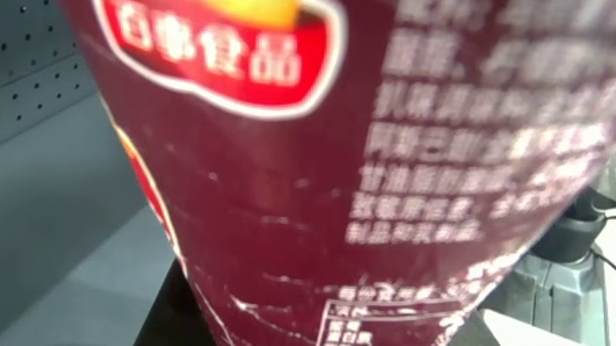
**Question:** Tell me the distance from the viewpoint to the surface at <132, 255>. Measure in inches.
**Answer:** 13.1 inches

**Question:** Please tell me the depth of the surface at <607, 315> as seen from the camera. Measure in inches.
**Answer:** 15.7 inches

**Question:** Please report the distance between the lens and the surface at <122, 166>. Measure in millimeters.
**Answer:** 400 millimeters

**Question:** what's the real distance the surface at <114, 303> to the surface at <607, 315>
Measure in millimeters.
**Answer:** 405 millimeters

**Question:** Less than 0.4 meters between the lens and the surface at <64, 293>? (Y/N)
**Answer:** Y

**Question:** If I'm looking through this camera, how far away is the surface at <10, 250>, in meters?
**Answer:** 0.298 meters

